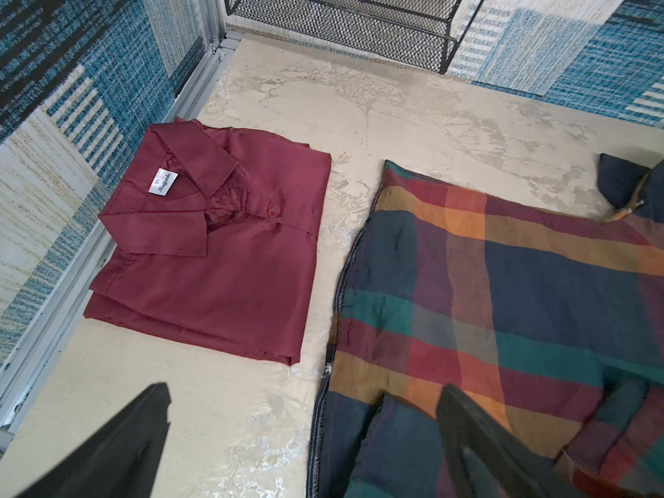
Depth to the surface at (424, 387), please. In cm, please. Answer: About 28.7 cm from the camera.
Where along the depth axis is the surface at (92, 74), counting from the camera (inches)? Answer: It's roughly 11.8 in from the lens.
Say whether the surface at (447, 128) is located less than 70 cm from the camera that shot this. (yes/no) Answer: yes
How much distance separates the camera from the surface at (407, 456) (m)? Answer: About 0.262 m.
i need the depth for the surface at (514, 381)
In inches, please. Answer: Roughly 12.4 in.
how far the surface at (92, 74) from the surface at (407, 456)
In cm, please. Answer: Just about 51.1 cm.
